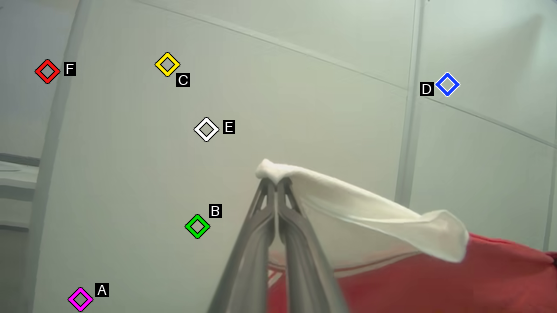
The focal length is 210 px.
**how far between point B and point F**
Approximately 18.0 in.

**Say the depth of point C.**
The depth is 19.3 in.

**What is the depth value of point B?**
It's about 20.5 in away.

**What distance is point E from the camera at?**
I'd say 20.6 in.

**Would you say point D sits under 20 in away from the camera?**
No.

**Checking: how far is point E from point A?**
It's about 18.3 in.

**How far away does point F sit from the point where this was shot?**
The depth is 16.3 in.

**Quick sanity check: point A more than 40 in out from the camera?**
No.

